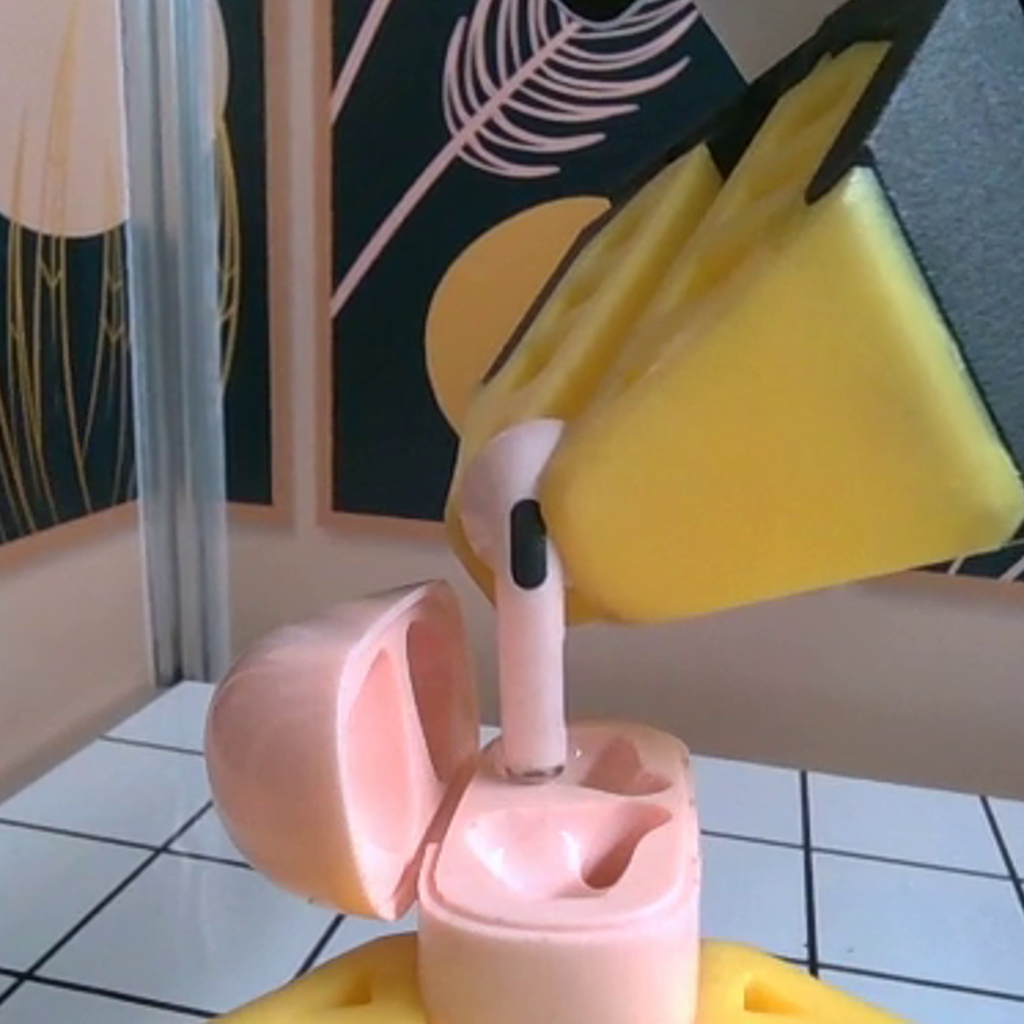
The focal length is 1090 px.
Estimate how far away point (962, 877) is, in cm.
52.9
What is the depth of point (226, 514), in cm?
74.7
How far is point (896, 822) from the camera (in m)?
0.582
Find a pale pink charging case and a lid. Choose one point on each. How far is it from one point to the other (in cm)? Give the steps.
Pale pink charging case: at (555, 893), depth ~ 7.9 cm
Lid: at (344, 728), depth ~ 7.2 cm
Gap in the image plane ~ 1.9 cm
Depth gap = 7.9 - 7.2 = 0.7 cm
Distance = sqrt(gap in the image plane**2 + depth gap**2) = sqrt(1.9**2 + 0.7**2) = 2.0 cm
